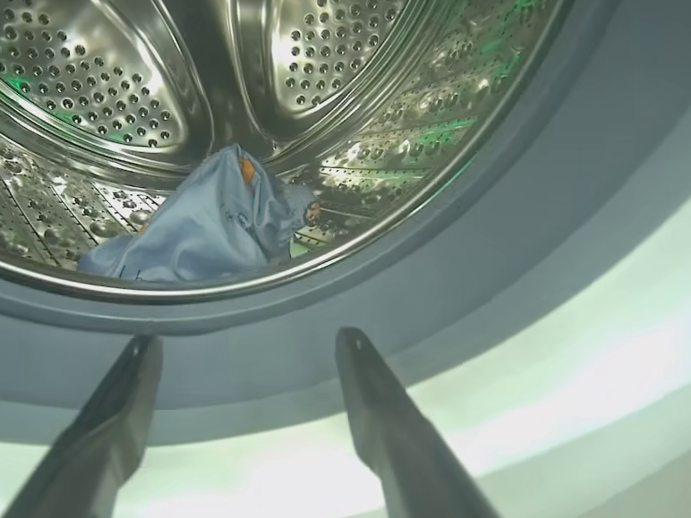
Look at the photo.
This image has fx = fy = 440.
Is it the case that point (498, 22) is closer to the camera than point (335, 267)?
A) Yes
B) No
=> B
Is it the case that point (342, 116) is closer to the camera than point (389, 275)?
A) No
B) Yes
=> A
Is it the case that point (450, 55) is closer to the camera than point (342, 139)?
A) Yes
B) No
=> A
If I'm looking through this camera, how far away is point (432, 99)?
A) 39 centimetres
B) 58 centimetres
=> A
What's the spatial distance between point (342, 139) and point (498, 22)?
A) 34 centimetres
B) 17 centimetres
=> B
